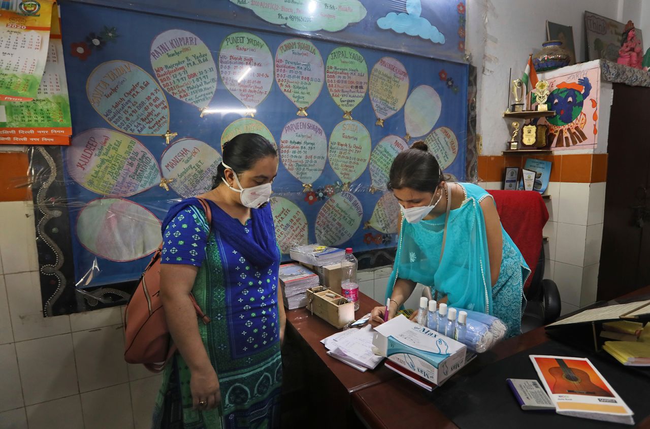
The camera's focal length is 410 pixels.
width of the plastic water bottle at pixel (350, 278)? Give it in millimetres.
roughly 58 mm
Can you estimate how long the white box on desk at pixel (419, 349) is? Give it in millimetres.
My estimate is 221 mm.
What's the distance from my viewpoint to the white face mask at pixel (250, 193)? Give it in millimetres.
That's 1122 mm.
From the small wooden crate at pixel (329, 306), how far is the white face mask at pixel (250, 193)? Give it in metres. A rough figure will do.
Approximately 0.45 m.
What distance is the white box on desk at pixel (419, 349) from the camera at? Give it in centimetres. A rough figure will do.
Roughly 94 cm.
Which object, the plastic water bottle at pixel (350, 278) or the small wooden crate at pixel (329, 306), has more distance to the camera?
The plastic water bottle sits farther back.
